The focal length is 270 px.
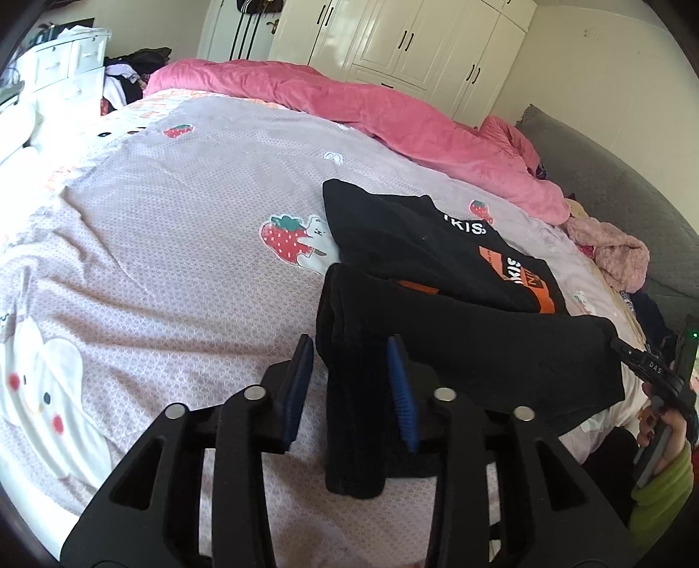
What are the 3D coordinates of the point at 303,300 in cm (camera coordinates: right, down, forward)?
(-3.4, 1.6, 19.9)

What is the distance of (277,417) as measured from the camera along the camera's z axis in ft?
0.219

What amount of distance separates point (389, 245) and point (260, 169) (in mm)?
202

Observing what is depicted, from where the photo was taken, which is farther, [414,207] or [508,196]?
[508,196]

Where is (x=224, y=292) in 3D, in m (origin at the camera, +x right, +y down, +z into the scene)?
(-0.089, 0.010, 0.177)

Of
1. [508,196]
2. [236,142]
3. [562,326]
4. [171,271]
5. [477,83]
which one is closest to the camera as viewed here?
[171,271]

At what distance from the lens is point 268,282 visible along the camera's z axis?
0.658 feet

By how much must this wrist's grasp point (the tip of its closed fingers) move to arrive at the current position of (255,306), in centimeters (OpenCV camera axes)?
(-6.5, -1.5, 4.9)

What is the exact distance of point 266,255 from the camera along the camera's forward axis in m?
0.222

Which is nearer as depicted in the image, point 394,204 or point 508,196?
point 394,204

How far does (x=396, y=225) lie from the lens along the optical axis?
0.908 ft

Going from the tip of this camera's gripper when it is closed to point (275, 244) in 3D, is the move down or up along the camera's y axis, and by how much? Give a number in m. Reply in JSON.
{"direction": "up", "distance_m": 0.065}

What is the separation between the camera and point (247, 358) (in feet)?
0.473

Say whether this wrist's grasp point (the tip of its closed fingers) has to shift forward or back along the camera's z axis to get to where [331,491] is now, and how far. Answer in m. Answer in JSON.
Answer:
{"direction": "back", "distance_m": 0.026}

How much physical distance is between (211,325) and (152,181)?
0.212 m

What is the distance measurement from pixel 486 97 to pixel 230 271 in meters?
3.240

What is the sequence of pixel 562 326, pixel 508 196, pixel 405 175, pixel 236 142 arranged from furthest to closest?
pixel 508 196 > pixel 405 175 > pixel 236 142 > pixel 562 326

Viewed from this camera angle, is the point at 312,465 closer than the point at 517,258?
Yes

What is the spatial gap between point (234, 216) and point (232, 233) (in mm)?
29

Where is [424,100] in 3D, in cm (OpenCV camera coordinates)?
(78.1, -184.9, 227.8)

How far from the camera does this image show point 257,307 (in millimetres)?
180

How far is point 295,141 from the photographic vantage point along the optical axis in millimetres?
410

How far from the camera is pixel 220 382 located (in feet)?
0.430

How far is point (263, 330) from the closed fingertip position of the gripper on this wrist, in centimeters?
6.9

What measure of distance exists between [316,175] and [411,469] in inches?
13.84

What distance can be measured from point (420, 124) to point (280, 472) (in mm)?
690

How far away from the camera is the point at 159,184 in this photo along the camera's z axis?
9.25 inches
